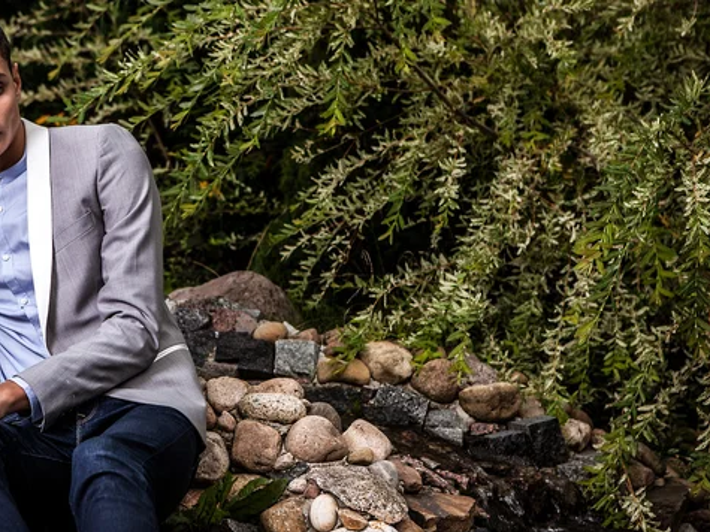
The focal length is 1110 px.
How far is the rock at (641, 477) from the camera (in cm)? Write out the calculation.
Edges: (635, 460), (635, 489)
Real size ≈ 10.4 cm
Apparent size = 489 - 460 = 29 px
Depth = focal length × real size / apparent size = 1110 × 10.4 / 29 = 398.1 cm
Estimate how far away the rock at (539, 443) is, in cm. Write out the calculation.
Edges: (530, 417), (546, 466)
Real size ≈ 18.1 cm
Apparent size = √((546 - 530)² + (466 - 417)²) = 52 px
Depth = focal length × real size / apparent size = 1110 × 18.1 / 52 = 386.4 cm
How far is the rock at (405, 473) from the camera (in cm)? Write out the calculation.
Edges: (398, 458), (411, 493)
Real size ≈ 11.3 cm
Apparent size = √((411 - 398)² + (493 - 458)²) = 37 px
Depth = focal length × real size / apparent size = 1110 × 11.3 / 37 = 339.0 cm
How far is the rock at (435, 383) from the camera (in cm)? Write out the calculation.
Edges: (410, 380), (459, 380)
Real size ≈ 17.5 cm
Apparent size = 459 - 410 = 49 px
Depth = focal length × real size / apparent size = 1110 × 17.5 / 49 = 396.4 cm
